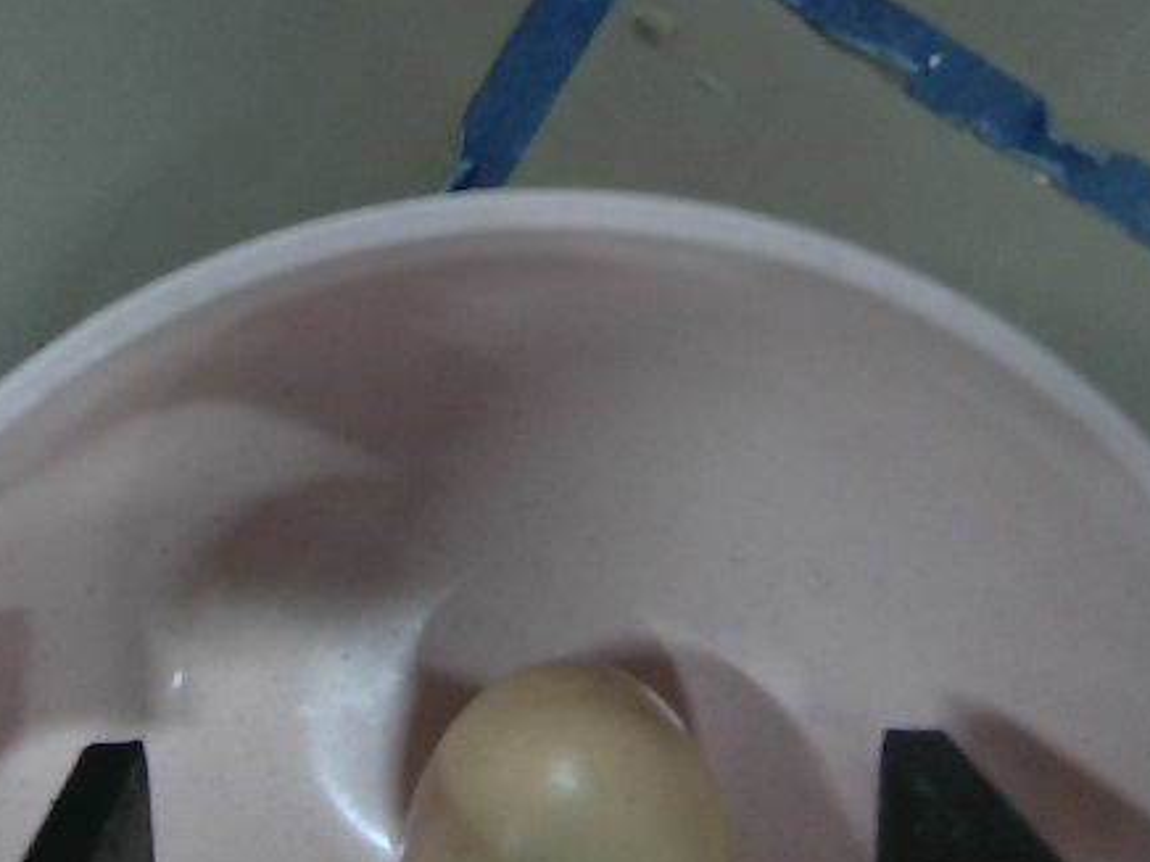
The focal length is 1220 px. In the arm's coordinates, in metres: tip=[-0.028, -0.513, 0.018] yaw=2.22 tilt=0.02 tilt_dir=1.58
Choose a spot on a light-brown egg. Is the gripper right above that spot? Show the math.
Light-brown egg: at (563, 818)
Where the gripper would land: (505, 771)
Gap right in the image: about 0.006 m
Gap up in the image: about 0.001 m
Image right, in the arm's axes = (cos(yaw), sin(yaw)) = (cos(2.22), sin(2.22)) = (-0.605, 0.797)
Image up, in the arm's axes = (-sin(yaw), cos(yaw)) = (-0.797, -0.605)
Move = gap right * image right + gap up * image up = 0.006 * (-0.605, 0.797) + 0.001 * (-0.797, -0.605) = (-0.004, 0.004) m
New position = tip + move = (-0.028, -0.513) + (-0.004, 0.004) = (-0.032, -0.509) m
Distance to move = sqrt((-0.004)^2 + 0.004^2) = 0.006 m
Lined up (within 0.02 m)? 0.006 < 0.02, so yes
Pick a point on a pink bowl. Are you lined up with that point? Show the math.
Pink bowl: at (354, 383)
Where the gripper would land: (505, 771)
Gap right in the image: about -0.019 m
Gap up in the image: about 0.052 m
Image right, in the arm's axes = (cos(yaw), sin(yaw)) = (cos(2.22), sin(2.22)) = (-0.605, 0.797)
Image up, in the arm's axes = (-sin(yaw), cos(yaw)) = (-0.797, -0.605)
Move = gap right * image right + gap up * image up = -0.019 * (-0.605, 0.797) + 0.052 * (-0.797, -0.605) = (-0.030, -0.047) m
New position = tip + move = (-0.028, -0.513) + (-0.030, -0.047) = (-0.058, -0.560) m
Distance to move = sqrt((-0.030)^2 + (-0.047)^2) = 0.056 m
Lined up (within 0.02 m)? 0.056 >= 0.02, so no
